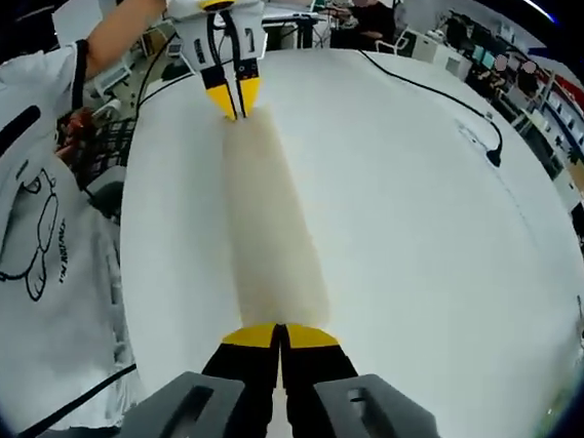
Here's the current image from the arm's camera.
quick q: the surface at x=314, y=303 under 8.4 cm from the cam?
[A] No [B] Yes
A
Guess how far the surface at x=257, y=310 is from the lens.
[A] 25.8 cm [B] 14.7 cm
B
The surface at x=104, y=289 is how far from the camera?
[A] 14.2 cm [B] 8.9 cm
A
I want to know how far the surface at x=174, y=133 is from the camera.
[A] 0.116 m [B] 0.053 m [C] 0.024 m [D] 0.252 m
D
